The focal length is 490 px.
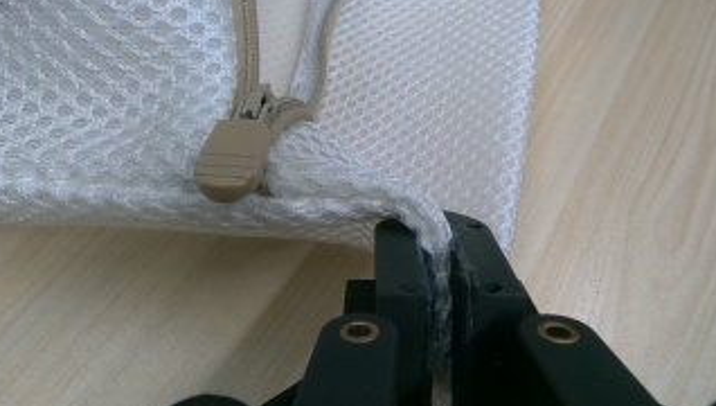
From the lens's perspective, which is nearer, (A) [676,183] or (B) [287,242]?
(B) [287,242]

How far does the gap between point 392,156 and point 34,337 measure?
0.100m

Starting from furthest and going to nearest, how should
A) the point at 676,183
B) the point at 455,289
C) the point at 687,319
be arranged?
the point at 676,183
the point at 687,319
the point at 455,289

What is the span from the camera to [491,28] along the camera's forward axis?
169 millimetres

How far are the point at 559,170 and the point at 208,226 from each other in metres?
0.113

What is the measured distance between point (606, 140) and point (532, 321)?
0.121 metres

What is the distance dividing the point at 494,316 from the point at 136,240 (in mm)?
100

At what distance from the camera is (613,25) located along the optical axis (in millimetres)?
195

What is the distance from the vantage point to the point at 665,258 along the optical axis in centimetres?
14.7

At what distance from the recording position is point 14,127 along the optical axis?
116 millimetres

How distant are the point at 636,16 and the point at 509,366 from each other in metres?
0.188

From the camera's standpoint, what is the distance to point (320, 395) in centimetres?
5.7

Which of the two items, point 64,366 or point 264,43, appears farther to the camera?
point 264,43

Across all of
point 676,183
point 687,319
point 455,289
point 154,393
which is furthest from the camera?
point 676,183

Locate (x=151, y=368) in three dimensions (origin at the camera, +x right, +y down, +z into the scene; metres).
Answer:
(-0.049, 0.040, 0.118)

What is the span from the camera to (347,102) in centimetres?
15.1

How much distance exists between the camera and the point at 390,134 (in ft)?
0.477

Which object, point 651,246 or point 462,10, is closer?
point 651,246

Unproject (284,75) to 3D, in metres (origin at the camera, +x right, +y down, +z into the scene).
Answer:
(-0.023, -0.040, 0.159)

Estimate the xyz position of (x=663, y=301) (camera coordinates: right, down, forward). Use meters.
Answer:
(0.092, 0.030, 0.141)

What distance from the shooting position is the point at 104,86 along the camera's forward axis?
120mm

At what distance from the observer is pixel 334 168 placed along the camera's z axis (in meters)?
0.097

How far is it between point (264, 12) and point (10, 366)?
4.97 inches
